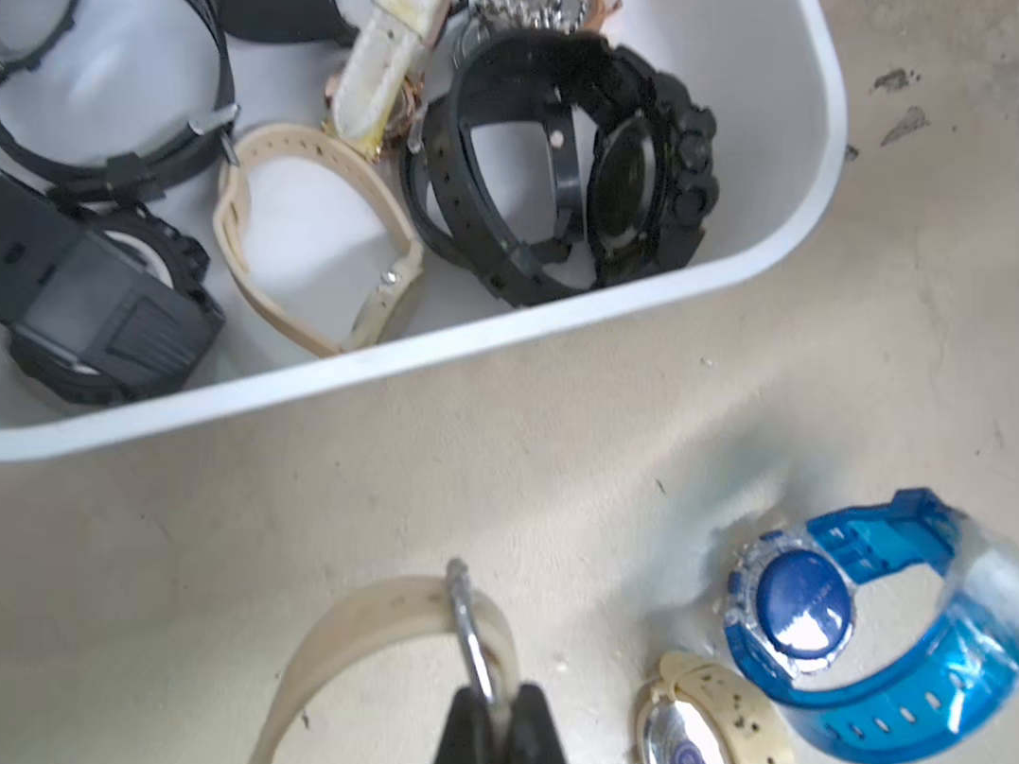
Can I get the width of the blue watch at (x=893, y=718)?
2.3 inches
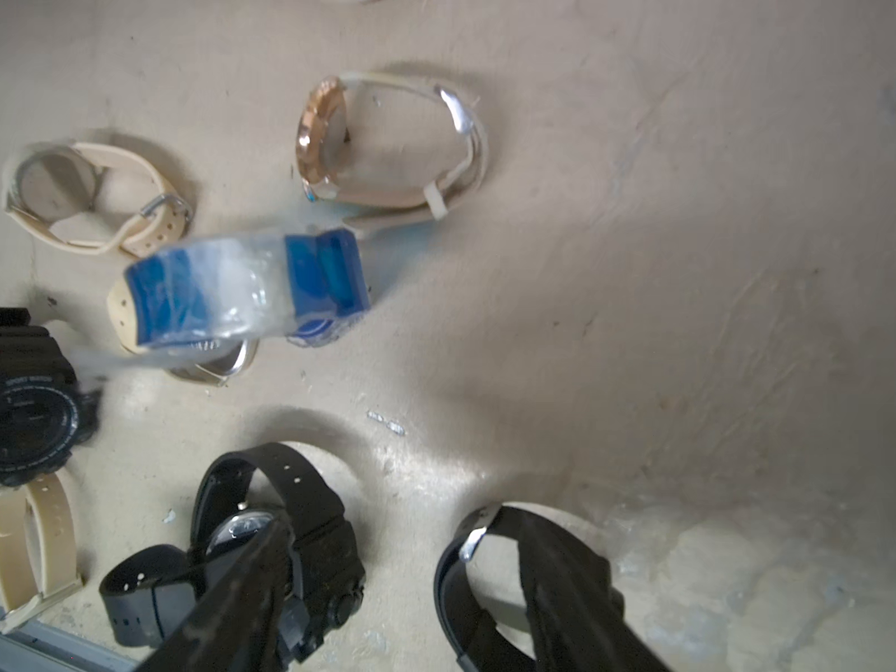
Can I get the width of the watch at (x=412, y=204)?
2.4 inches
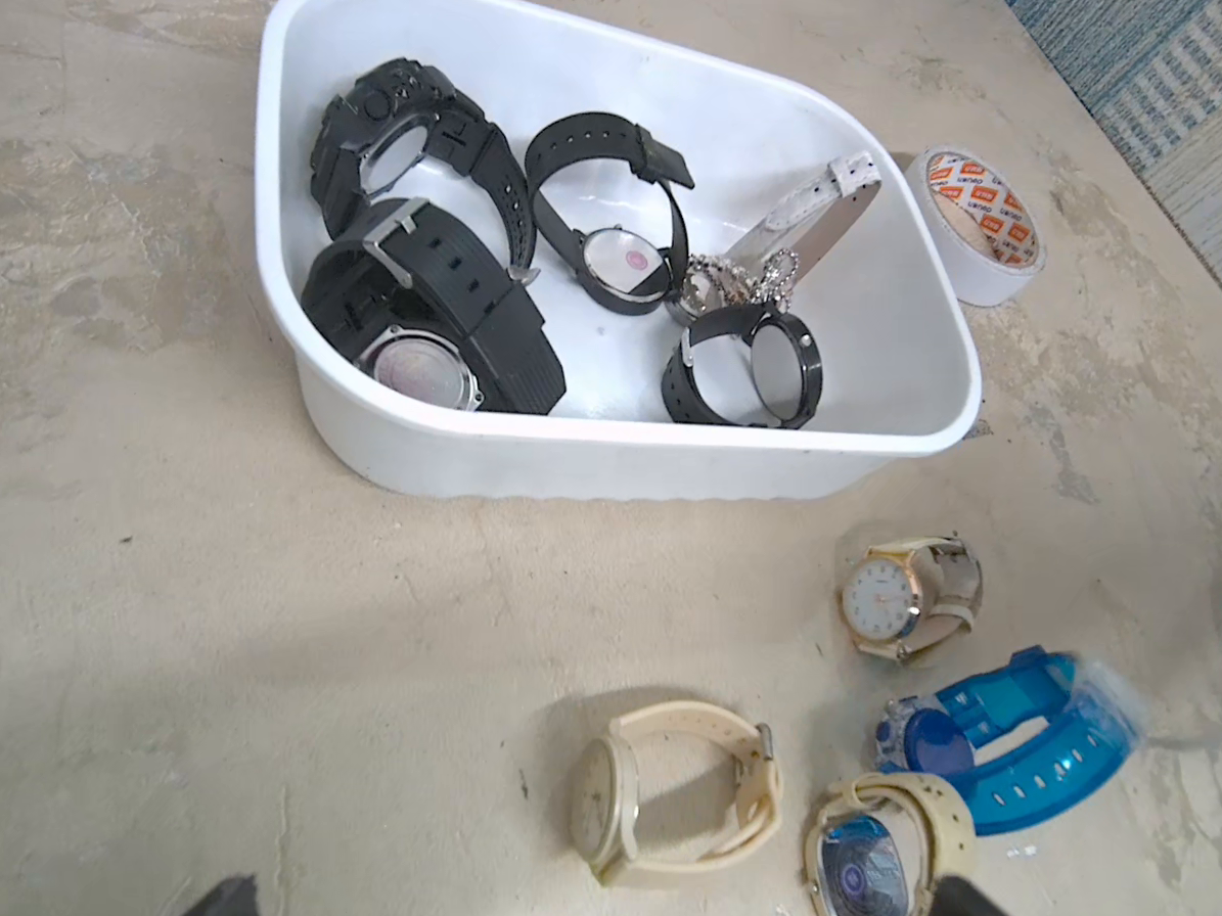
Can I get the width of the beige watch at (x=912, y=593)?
1.6 inches
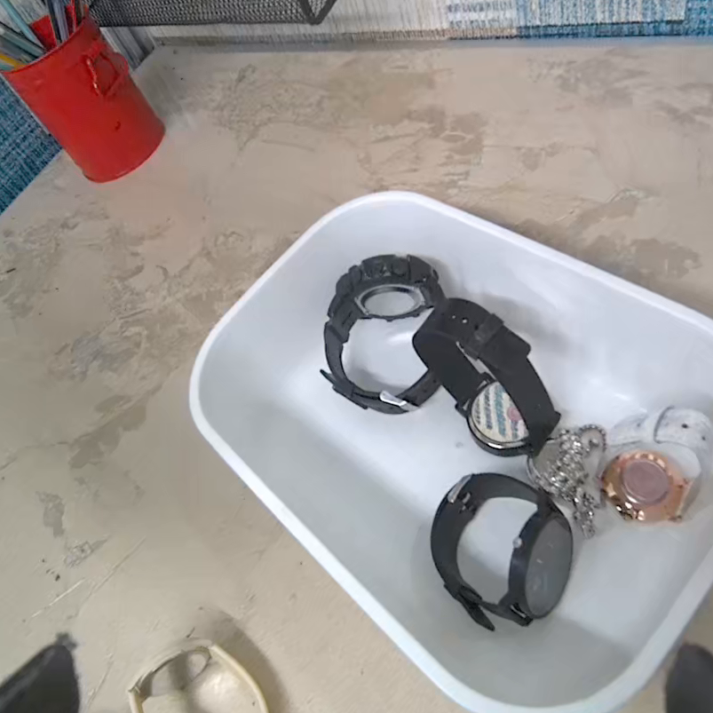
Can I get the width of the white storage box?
6.6 inches
